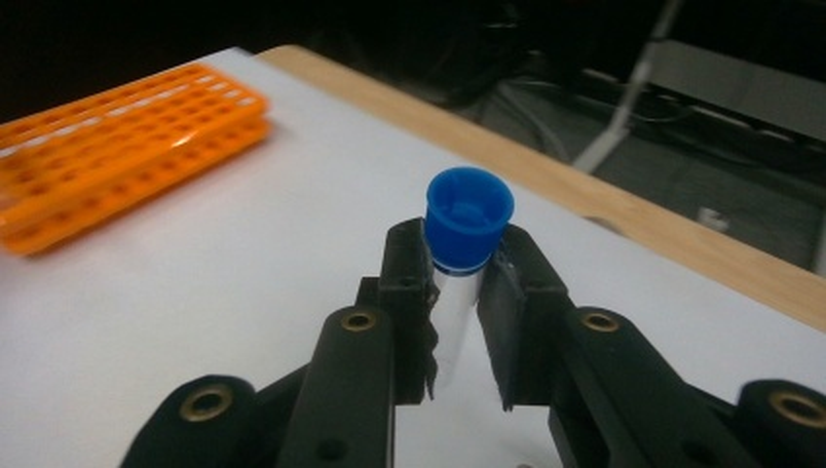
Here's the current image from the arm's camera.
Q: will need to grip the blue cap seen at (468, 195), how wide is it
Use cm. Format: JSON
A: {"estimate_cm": 1.6}
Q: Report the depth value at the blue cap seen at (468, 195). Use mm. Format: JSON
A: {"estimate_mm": 85}
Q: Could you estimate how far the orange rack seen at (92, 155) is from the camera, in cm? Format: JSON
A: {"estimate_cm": 34.4}
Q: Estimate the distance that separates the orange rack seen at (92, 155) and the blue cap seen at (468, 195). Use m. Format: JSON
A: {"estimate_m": 0.381}
